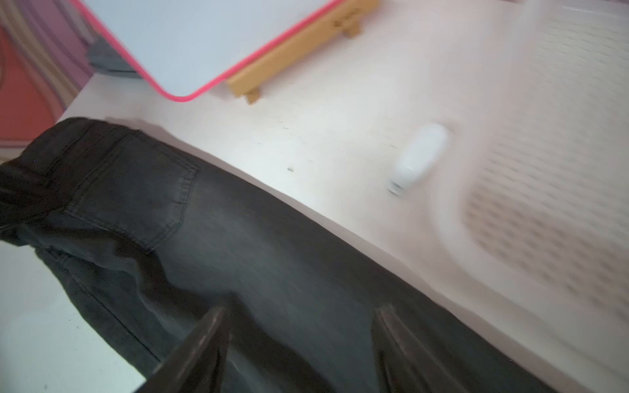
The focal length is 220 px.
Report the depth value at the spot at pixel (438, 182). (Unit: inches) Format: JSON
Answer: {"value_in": 8.8}
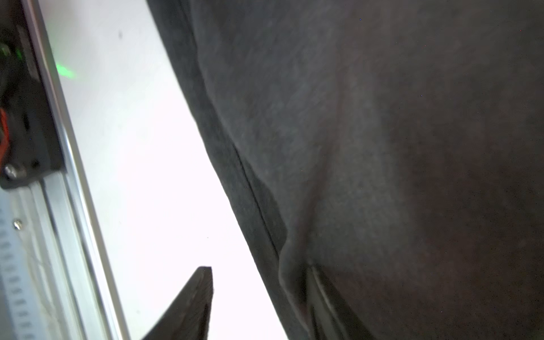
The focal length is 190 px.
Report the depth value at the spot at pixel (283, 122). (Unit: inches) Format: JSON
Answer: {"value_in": 3.7}
